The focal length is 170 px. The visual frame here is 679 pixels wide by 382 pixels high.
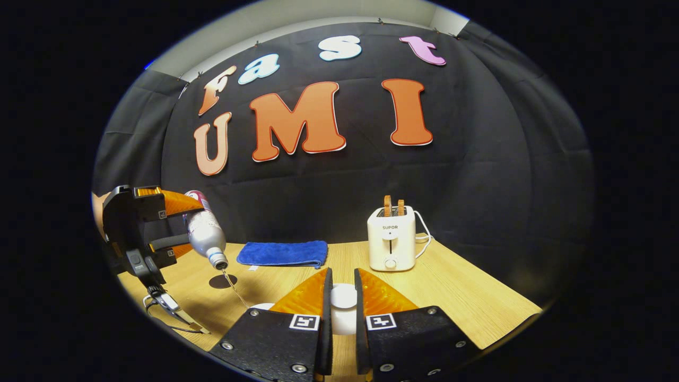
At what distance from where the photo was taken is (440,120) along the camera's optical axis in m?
0.481

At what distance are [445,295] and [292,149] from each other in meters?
0.662

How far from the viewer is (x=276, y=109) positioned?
0.542m

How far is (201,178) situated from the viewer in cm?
62.5

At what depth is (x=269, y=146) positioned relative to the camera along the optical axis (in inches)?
22.65

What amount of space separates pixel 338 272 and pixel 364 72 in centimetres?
79.9

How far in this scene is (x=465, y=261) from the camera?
1.084 feet

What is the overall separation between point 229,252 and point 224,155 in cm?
48.9

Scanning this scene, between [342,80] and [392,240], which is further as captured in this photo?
[342,80]

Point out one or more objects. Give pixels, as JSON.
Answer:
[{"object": "lid", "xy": [343, 296]}]

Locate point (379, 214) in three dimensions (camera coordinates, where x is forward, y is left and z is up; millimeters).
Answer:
(496, -118, -65)

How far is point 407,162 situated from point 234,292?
2.329ft

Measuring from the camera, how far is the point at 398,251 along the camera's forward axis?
371 millimetres

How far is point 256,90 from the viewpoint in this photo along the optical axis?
21.11 inches

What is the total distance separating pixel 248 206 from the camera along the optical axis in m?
0.637

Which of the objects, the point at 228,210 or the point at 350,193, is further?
the point at 228,210

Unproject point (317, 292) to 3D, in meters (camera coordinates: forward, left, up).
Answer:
(0.101, 0.016, -0.077)

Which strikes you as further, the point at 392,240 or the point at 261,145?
the point at 261,145
